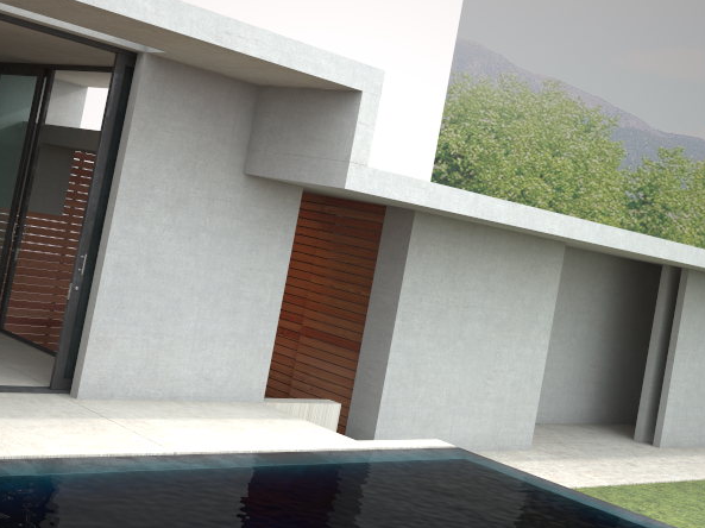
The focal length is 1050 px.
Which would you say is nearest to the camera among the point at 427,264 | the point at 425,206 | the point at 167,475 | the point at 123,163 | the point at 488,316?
the point at 167,475

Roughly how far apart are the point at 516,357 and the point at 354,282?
2.63 metres

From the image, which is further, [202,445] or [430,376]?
[430,376]

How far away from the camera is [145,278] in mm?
10072

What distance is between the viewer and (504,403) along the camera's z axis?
47.8 ft

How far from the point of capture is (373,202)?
1287cm

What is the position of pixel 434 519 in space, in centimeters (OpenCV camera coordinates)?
(61, 189, 810)

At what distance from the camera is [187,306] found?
34.4 ft

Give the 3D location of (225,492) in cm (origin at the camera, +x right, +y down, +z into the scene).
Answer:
(-91, 162, 767)

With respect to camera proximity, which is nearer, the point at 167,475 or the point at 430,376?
the point at 167,475

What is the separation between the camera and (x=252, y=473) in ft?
27.4

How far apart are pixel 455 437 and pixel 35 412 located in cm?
645

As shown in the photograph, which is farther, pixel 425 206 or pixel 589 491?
pixel 589 491

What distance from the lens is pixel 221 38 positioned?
330 inches

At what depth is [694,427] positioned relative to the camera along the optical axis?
1864 centimetres

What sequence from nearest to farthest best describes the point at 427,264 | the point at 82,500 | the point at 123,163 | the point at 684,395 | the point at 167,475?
the point at 82,500 < the point at 167,475 < the point at 123,163 < the point at 427,264 < the point at 684,395

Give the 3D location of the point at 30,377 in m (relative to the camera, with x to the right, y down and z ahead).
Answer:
(-3.10, 1.09, 10.17)

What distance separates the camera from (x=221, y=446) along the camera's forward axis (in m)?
9.03

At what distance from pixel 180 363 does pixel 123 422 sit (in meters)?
1.42

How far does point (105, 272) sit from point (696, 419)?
1235cm

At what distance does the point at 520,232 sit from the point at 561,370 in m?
4.69

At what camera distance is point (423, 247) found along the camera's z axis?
42.3ft

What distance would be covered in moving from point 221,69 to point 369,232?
163 inches
